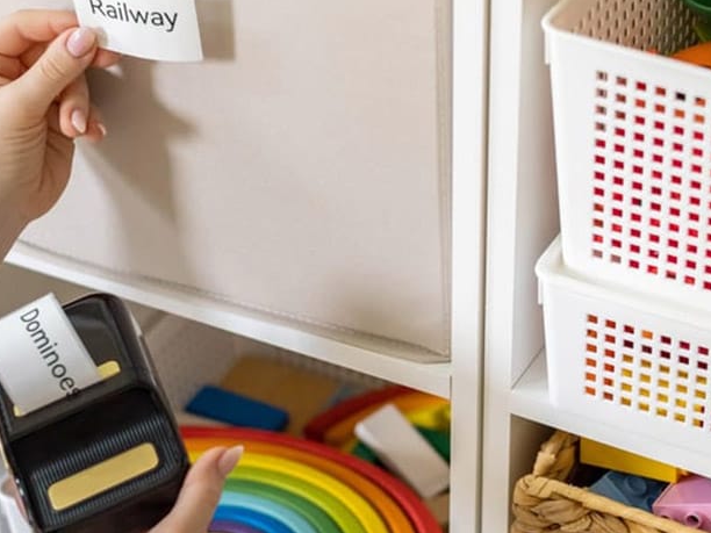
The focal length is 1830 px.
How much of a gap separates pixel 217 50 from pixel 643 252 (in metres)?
0.27

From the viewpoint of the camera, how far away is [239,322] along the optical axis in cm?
120

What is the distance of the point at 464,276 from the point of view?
1.10 meters

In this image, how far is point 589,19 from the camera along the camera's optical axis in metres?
1.02

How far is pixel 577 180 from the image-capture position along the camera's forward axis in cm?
101

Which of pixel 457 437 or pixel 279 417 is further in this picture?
pixel 279 417

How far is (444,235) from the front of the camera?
1.09m

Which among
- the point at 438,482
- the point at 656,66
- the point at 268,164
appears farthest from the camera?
the point at 438,482

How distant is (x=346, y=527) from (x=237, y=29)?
0.45 metres

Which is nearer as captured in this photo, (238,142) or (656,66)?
(656,66)

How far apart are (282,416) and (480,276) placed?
0.57 metres

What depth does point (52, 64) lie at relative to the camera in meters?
1.09

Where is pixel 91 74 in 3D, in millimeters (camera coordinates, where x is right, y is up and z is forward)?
(-162, 118, 1143)

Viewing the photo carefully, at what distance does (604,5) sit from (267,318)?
31 cm

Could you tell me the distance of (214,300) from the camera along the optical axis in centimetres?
121

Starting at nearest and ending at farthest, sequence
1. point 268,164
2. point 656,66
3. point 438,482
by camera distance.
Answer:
point 656,66 → point 268,164 → point 438,482

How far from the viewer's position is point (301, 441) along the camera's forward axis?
56.8 inches

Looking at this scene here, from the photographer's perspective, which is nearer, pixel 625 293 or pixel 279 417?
pixel 625 293

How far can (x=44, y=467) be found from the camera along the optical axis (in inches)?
43.7

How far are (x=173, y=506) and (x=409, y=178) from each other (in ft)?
0.80

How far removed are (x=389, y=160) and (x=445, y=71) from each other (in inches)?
2.9

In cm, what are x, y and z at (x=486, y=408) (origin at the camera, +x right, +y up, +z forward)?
(8, -9, 114)

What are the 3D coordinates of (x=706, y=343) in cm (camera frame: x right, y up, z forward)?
(20, -4, 101)
